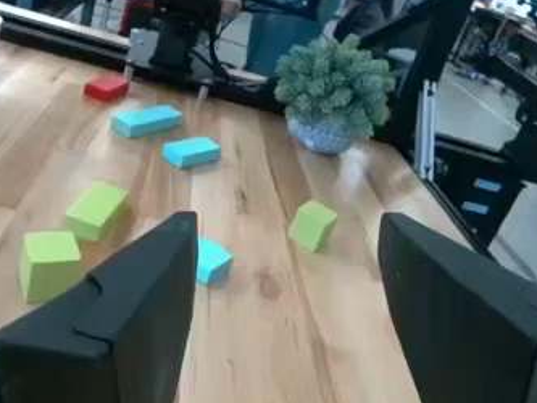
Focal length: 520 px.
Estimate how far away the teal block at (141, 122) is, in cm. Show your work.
True size ≈ 8.6 cm
Edges: (111, 127), (182, 117)
Size in pixels = sqrt((182 - 111)^2 + (127 - 117)^2) = 72 px
Depth = focal length * true size / size in pixels = 520 * 8.6 / 72 = 62.1 cm
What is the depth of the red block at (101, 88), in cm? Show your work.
True size ≈ 5.5 cm
Edges: (84, 88), (128, 88)
Size in pixels = 128 - 84 = 44 px
Depth = focal length * true size / size in pixels = 520 * 5.5 / 44 = 65.0 cm
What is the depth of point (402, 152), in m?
0.805
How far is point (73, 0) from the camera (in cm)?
273.3
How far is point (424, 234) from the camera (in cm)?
9.5
